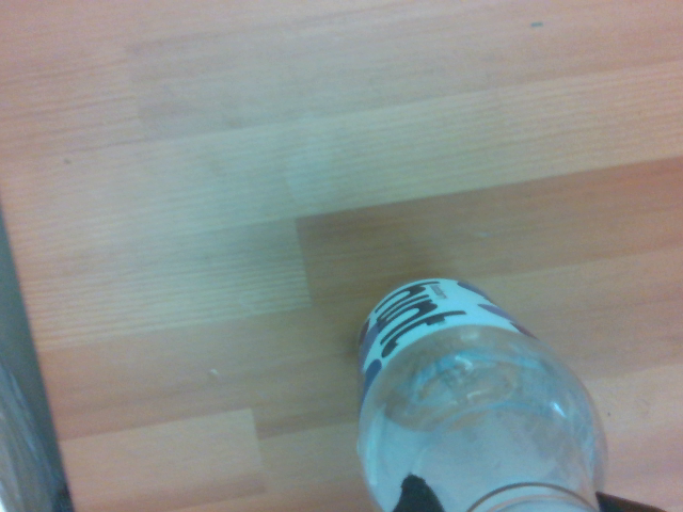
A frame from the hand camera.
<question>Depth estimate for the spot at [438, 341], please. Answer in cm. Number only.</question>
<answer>20.3</answer>
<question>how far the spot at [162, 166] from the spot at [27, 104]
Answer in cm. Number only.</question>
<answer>6.5</answer>
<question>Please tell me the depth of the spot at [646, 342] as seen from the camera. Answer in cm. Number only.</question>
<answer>32.6</answer>
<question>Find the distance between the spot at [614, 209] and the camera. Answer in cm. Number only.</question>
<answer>31.9</answer>
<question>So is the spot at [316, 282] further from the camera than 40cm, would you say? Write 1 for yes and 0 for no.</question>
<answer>0</answer>
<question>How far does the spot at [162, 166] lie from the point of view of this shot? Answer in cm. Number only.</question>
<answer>30.2</answer>
